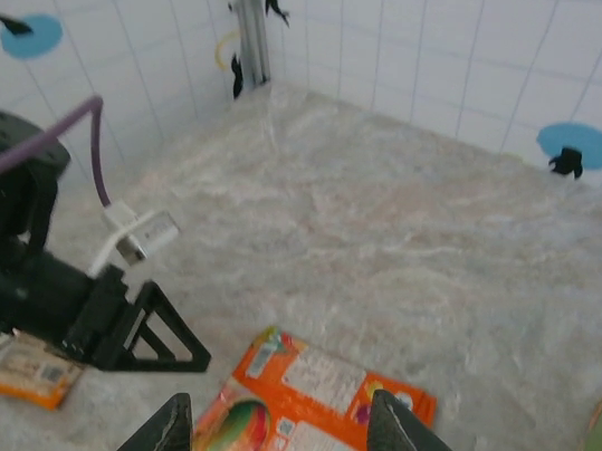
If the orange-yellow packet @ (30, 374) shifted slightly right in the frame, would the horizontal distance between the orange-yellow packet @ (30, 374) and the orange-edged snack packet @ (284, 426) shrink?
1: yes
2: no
1: yes
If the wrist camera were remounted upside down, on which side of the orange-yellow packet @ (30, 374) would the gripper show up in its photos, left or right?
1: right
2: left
2: left
